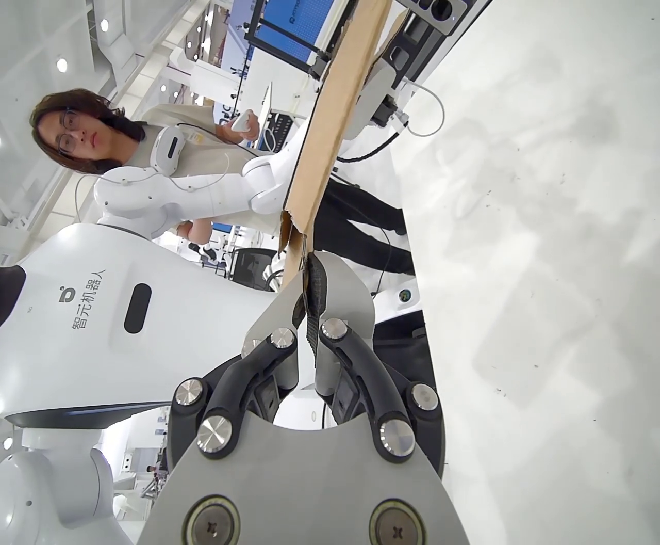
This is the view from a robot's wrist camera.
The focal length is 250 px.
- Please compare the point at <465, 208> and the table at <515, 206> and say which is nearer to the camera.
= table at <515, 206>
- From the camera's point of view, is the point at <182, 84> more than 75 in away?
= Yes
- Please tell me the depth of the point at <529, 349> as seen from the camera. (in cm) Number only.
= 27.5
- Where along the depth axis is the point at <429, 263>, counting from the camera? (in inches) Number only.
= 17.3
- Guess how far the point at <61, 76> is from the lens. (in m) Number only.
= 3.236
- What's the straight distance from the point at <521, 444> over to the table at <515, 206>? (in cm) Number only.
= 29.4
